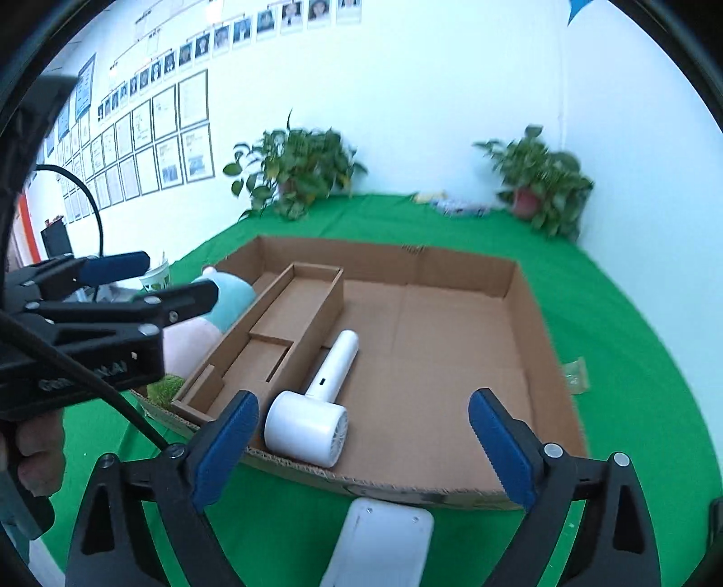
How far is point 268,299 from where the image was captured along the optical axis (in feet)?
1.106

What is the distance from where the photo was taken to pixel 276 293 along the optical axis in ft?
1.157

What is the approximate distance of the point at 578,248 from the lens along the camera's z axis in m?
0.709

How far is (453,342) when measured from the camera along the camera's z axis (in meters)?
0.344

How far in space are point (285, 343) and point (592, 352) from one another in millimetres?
450

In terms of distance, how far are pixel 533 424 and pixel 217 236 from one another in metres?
0.884

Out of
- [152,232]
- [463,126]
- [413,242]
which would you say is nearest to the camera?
[413,242]

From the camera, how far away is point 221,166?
3.856 feet

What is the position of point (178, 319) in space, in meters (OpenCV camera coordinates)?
(-0.084, 0.003, 0.106)

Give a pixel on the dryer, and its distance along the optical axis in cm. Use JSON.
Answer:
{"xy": [316, 407], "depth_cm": 21.2}

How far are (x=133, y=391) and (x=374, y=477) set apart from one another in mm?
239

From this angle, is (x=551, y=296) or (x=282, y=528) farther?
(x=551, y=296)

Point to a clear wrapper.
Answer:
[574,375]

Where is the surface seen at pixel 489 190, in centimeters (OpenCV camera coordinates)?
(54.2, -52.6, 100.9)

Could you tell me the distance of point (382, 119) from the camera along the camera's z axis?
93.6cm

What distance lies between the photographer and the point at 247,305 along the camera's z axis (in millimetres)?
308

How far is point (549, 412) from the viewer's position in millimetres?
209

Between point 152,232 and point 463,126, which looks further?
point 152,232

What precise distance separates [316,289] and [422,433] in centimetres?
22.7
